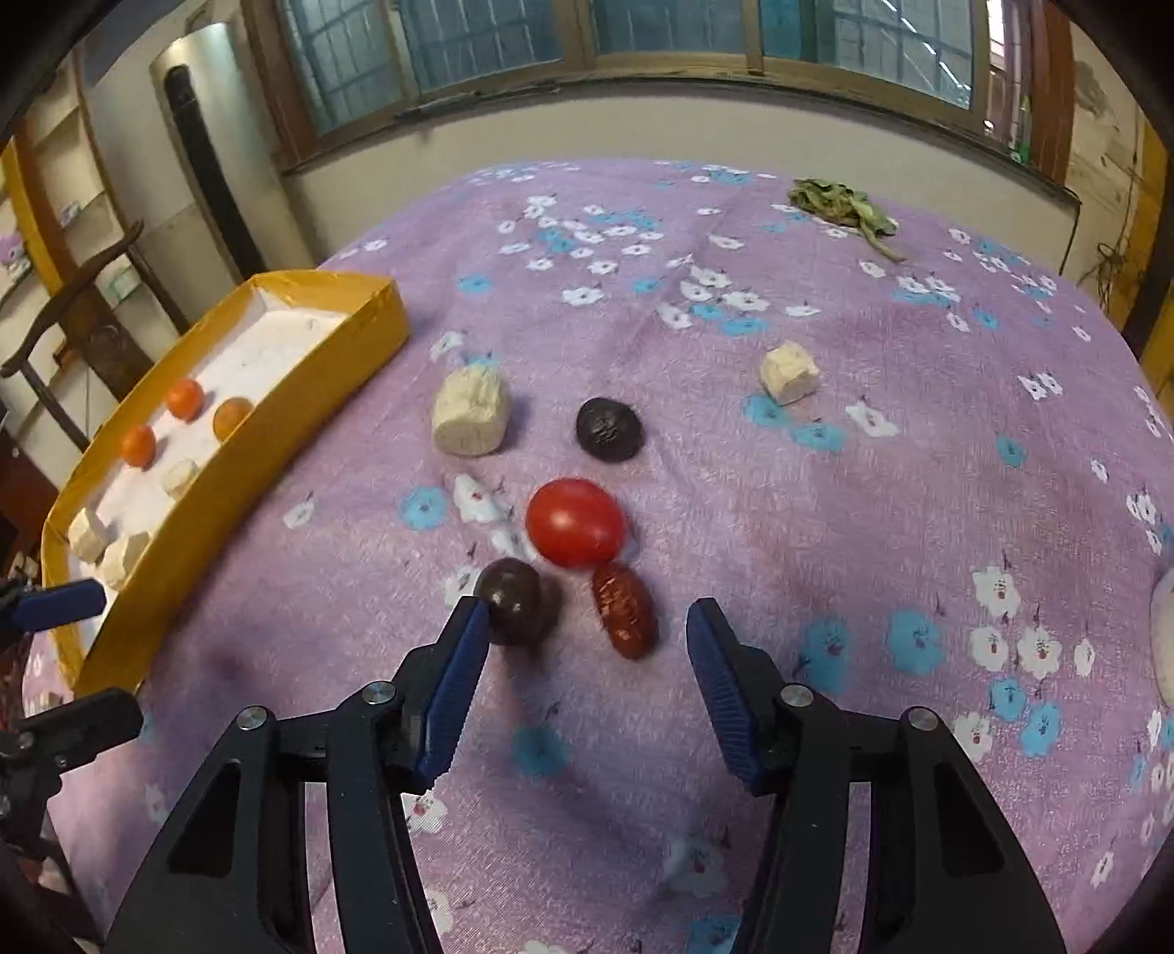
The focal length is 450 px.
Turn this picture through a full turn: is the yellow-rimmed white tray seen at (x=291, y=343) then on the left or right of it?
(a) right
(b) left
(b) left
If this image were displayed normally, would the part of the yellow-rimmed white tray seen at (x=291, y=343) show up on the right or left half?
(a) right
(b) left
(b) left
